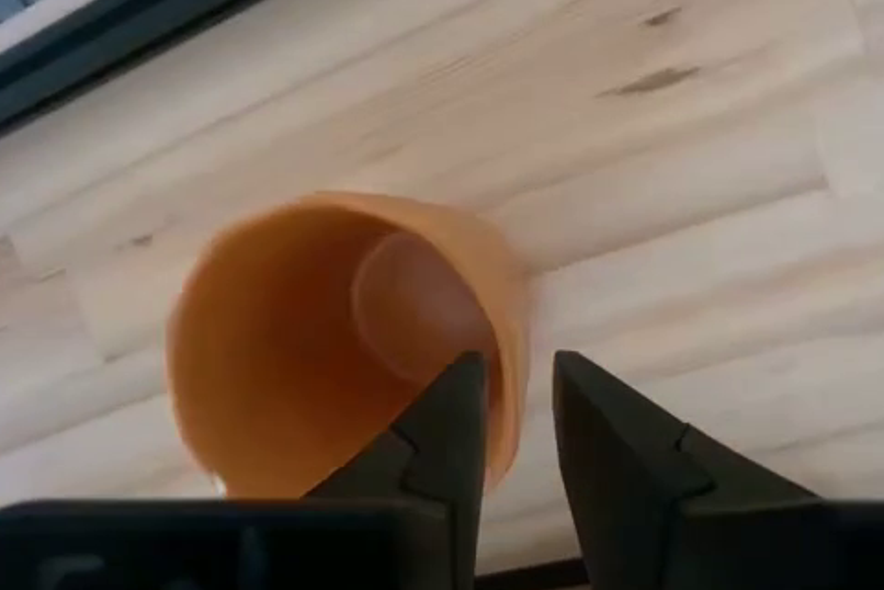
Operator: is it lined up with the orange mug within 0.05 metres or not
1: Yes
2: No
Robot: 2
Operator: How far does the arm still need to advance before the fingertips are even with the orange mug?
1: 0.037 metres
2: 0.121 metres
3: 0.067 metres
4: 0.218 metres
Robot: 2
